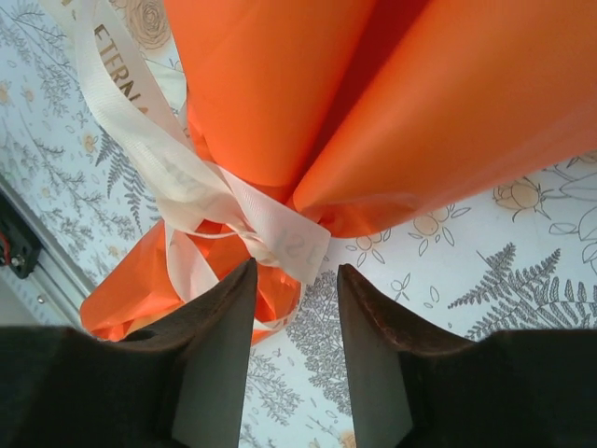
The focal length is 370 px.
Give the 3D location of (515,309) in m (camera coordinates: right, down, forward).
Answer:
(0.110, 0.045, 0.187)

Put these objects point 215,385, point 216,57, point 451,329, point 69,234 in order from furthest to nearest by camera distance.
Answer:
point 69,234 > point 451,329 > point 216,57 > point 215,385

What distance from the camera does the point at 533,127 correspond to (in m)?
0.096

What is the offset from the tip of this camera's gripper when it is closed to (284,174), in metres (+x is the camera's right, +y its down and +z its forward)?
(-0.004, -0.037, -0.011)

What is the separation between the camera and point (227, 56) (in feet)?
0.324

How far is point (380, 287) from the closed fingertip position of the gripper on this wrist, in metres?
0.087

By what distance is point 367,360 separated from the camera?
3.20 inches

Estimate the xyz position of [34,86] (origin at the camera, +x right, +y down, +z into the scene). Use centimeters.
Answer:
(-22.6, -11.6, 30.9)

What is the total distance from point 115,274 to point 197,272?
84 mm

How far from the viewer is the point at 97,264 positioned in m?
0.350

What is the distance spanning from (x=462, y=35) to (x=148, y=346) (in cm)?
9.5

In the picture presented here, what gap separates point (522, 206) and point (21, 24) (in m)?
0.380

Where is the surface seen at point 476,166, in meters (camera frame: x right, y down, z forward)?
(0.053, -0.017, 0.110)

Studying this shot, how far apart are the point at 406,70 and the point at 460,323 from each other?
15.4 centimetres

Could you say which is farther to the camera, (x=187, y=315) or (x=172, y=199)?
(x=172, y=199)

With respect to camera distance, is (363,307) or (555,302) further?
(555,302)

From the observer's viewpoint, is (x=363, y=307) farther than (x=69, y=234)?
No

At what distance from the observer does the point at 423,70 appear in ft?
0.313

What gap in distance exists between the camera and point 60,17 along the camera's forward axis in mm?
269

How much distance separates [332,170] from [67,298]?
39.3 cm

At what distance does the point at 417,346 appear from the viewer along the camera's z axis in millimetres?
66

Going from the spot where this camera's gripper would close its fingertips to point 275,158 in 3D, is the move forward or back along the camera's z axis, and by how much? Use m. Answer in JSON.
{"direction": "back", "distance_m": 0.019}

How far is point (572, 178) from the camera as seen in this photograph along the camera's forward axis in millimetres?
159

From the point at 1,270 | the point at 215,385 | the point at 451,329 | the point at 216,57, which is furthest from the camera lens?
the point at 1,270

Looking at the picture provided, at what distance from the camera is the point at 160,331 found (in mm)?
76

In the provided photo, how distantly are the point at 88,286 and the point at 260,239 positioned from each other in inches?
11.69

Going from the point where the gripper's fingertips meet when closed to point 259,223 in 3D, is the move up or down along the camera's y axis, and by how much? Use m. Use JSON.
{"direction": "up", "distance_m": 0.019}
